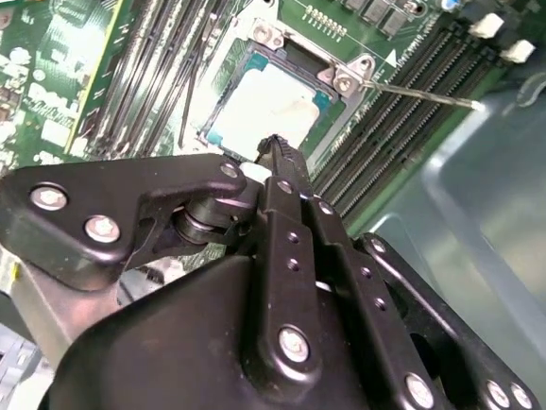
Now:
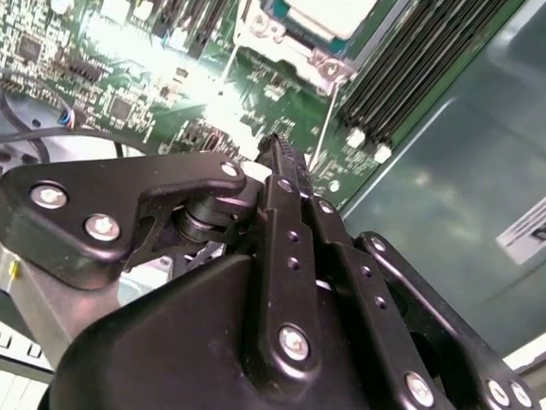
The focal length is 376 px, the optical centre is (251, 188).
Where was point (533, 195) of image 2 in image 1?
hidden
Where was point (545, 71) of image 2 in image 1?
[464, 216]
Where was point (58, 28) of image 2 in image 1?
[1, 149]
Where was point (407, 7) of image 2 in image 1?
[341, 133]
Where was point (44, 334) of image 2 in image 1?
on the gripper
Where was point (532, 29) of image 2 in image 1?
[459, 160]
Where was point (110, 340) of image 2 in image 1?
on the gripper
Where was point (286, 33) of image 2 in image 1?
hidden
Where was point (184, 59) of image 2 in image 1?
hidden
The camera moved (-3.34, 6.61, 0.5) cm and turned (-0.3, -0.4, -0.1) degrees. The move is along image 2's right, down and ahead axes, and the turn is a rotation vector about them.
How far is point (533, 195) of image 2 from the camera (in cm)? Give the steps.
Match in image 1: hidden, so can't triangulate
Depth ≈ 14.6 cm
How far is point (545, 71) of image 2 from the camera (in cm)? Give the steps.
Match in image 1: (464, 216)
Lens distortion: small
Corrected for the turn = (464, 216) rotated by (0.3, 0.4, 0.1) degrees = (467, 215)
Parallax in y = 215 - 71 = 144 px
Pixels from centre = 215 - 188 = 27 px
Depth = (focal length × move down - pixels from centre × move ahead) / parallax = (376 × 6.61 - 27 × 0.5) / 144 = (2485.36 - 13.5) / 144 = 2471.86 / 144 = 17.2 cm
